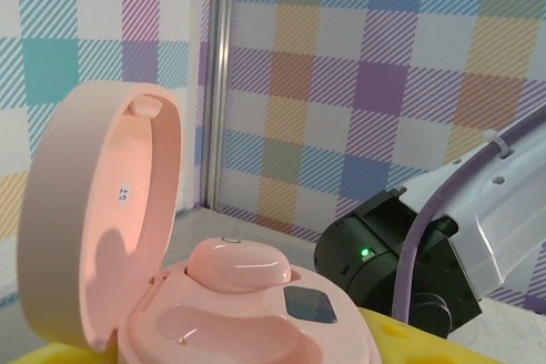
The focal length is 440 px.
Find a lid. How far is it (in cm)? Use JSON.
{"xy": [100, 233], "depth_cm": 7.8}
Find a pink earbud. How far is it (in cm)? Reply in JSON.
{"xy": [228, 266], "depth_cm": 8.1}
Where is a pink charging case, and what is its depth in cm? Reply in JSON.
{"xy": [272, 362], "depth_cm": 6.0}
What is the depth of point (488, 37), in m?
0.683
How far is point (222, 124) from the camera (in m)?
0.952
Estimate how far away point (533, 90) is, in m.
0.671
